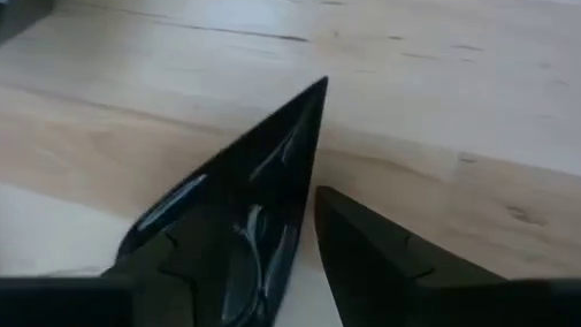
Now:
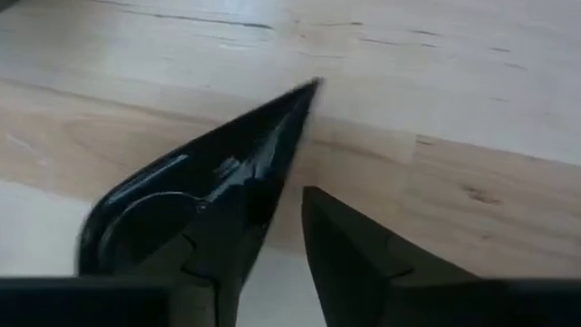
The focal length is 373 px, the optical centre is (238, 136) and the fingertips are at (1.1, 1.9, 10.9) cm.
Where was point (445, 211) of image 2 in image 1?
[488, 230]
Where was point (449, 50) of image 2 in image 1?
[491, 65]
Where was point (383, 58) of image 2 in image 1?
[422, 72]
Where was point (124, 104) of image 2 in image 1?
[157, 116]
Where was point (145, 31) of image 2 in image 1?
[180, 43]
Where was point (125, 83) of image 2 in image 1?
[159, 95]
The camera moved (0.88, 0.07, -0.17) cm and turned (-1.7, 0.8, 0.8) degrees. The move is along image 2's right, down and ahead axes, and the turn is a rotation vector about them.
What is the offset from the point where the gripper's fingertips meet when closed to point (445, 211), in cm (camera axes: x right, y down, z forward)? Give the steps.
Match in image 1: (488, 230)
Lens distortion: small
With the camera's turn undone = (488, 230) rotated by (1.7, -0.8, -0.8) degrees = (480, 214)
Parallax in x = 480 - 445 = 35 px
Pixels from centre = 480 - 238 = 242 px
Depth = (focal length * move right - pixels from centre * move ahead) / parallax = (373 * 0.88 - 242 * (-0.17)) / 35 = (328.24 - (-41.14)) / 35 = 369.38 / 35 = 10.6 cm
Right of the camera = (x - centre x) * depth / focal length = (445 - 238) * 10.6 / 373 = 5.9 cm
Down from the camera = (y - centre y) * depth / focal length = (211 - 136) * 10.6 / 373 = 2.1 cm
Offset = (right, down, depth) - fingertips = (5.9, 2.1, 10.6) - (1.1, 1.9, 10.9) = (4.8, 0.2, -0.3) cm
If I closed now, would that point be between the fingertips? maybe
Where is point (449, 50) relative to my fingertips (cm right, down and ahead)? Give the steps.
Match in image 1: (491, 65)
Lens distortion: small
With the camera's turn undone = (491, 65) rotated by (1.7, -0.8, -0.8) degrees = (484, 51)
Parallax in x = 484 - 449 = 35 px
Pixels from centre = 484 - 238 = 246 px
Depth = (focal length * move right - pixels from centre * move ahead) / parallax = (373 * 0.88 - 246 * (-0.17)) / 35 = (328.24 - (-41.82)) / 35 = 370.06 / 35 = 10.6 cm
Right of the camera = (x - centre x) * depth / focal length = (449 - 238) * 10.6 / 373 = 6.0 cm
Down from the camera = (y - centre y) * depth / focal length = (50 - 136) * 10.6 / 373 = -2.4 cm
Offset = (right, down, depth) - fingertips = (6.0, -2.4, 10.6) - (1.1, 1.9, 10.9) = (4.9, -4.3, -0.3) cm
If I closed now, would that point be between the fingertips? no
